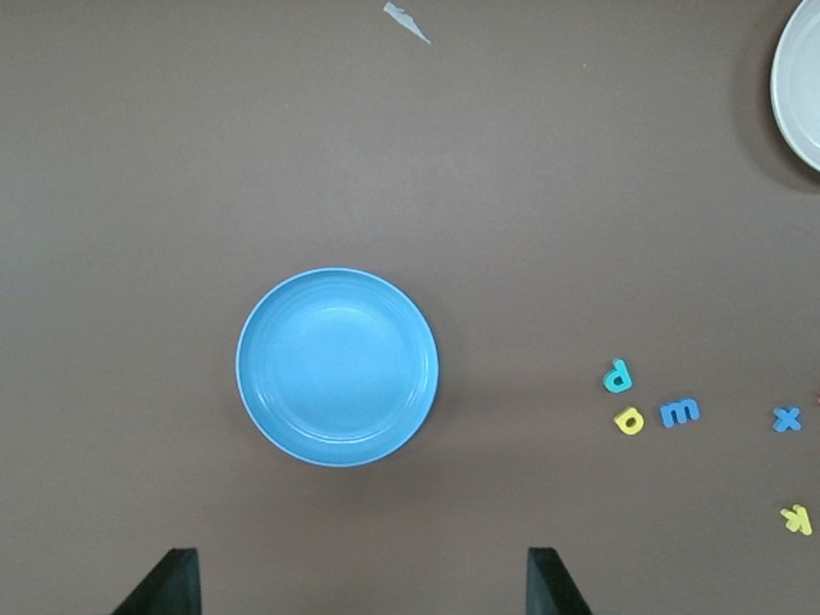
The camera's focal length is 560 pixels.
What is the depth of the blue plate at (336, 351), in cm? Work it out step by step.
Physical size: about 19.7 cm
Opposite edges: (265, 296), (407, 437)
Apparent size = sqrt((407 - 265)^2 + (437 - 296)^2) = 200 px
Depth = focal length * physical size / apparent size = 560 * 19.7 / 200 = 55.2 cm
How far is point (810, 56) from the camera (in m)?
0.509
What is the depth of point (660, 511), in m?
0.585
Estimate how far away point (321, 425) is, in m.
0.569
